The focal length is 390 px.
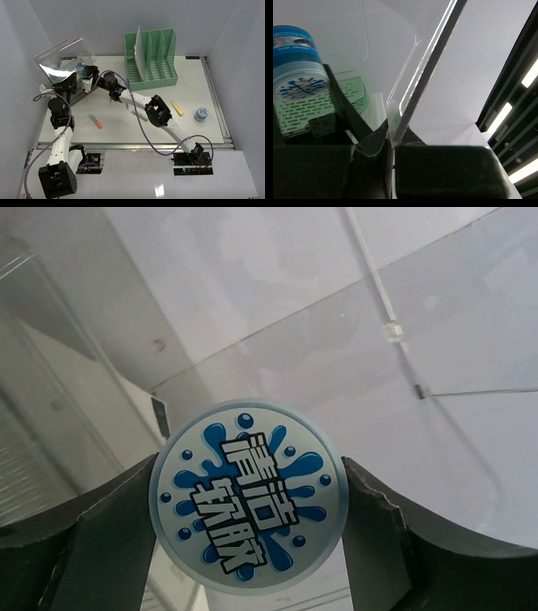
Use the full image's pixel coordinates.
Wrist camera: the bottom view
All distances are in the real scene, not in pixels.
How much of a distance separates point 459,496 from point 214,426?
15.38 inches

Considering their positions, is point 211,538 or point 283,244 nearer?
point 211,538

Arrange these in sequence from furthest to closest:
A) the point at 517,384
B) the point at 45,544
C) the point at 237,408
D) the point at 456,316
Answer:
the point at 456,316 → the point at 517,384 → the point at 237,408 → the point at 45,544

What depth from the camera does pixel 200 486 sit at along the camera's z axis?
11.5cm

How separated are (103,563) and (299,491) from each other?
56mm

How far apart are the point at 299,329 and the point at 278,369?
0.065 m

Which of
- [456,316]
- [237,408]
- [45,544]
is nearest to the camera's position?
[45,544]

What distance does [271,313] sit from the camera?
1.793 ft

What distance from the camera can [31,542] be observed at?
6.6cm

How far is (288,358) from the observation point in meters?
0.546

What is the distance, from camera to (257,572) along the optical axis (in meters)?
0.116

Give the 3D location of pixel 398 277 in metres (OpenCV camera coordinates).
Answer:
(0.173, -0.175, 0.517)

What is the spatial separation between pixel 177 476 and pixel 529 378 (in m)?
0.441

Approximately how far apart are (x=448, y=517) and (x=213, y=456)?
0.384m

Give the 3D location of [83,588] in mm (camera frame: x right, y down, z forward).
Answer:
(-40, 38, 80)

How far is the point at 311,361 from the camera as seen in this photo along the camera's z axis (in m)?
0.533

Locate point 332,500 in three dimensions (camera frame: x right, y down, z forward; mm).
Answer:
(20, 28, 117)

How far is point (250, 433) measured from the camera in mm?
114

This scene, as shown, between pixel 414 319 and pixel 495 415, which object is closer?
pixel 495 415

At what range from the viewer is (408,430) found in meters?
0.460

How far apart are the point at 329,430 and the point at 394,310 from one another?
181 millimetres

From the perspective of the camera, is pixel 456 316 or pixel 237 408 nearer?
pixel 237 408

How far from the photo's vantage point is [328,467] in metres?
0.117
